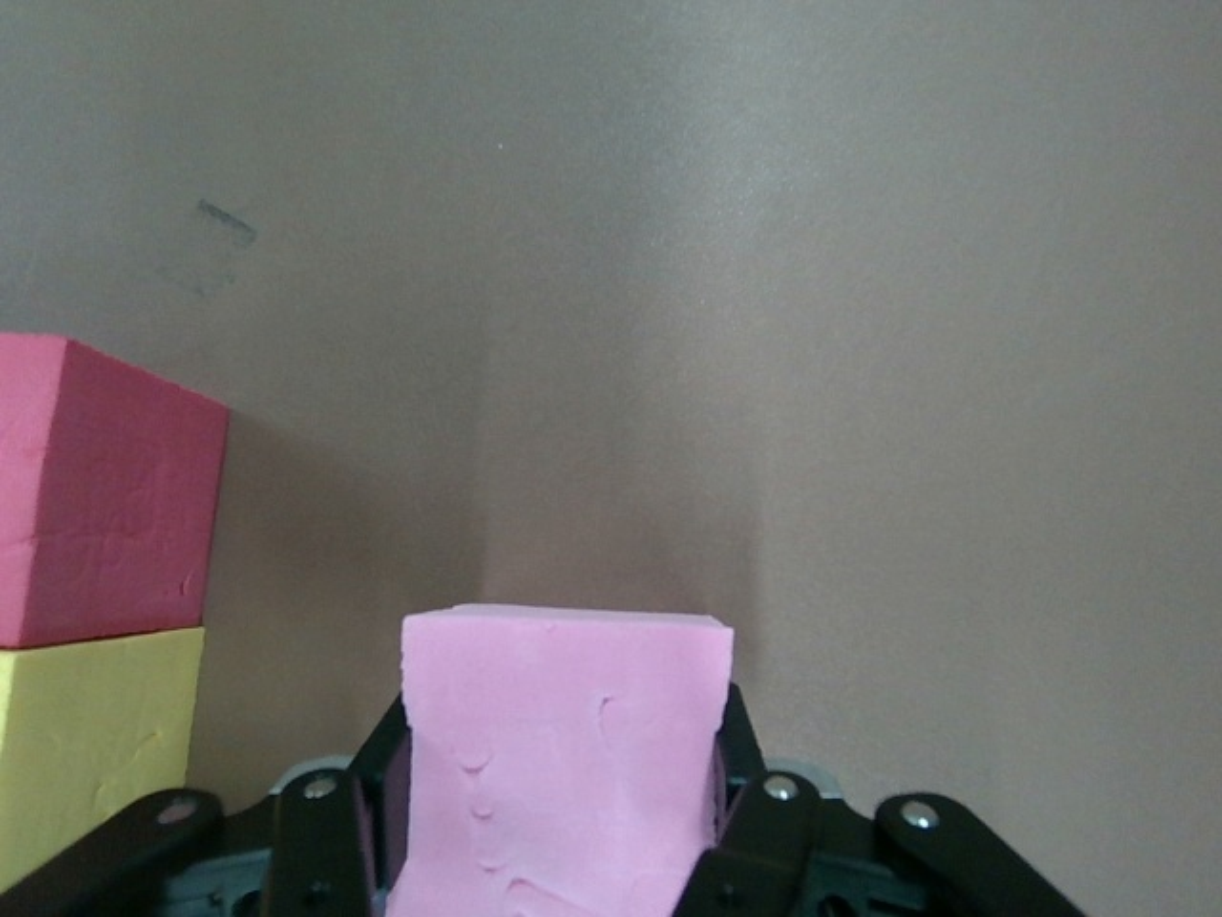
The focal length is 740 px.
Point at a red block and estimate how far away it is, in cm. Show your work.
Pixel: (94, 490)
Edges: (114, 358), (114, 637)
Size in pixels = 637 − 358 = 279 px
Real size ≈ 6.0 cm
Distance from the camera = focal length × real size / size in pixels = 740 × 6.0 / 279 = 15.9 cm
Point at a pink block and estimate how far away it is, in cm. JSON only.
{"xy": [562, 755], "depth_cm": 13.4}
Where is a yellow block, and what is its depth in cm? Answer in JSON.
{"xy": [86, 736], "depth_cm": 14.9}
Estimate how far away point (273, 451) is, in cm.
19.9
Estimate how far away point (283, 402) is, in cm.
20.1
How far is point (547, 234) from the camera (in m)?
0.21
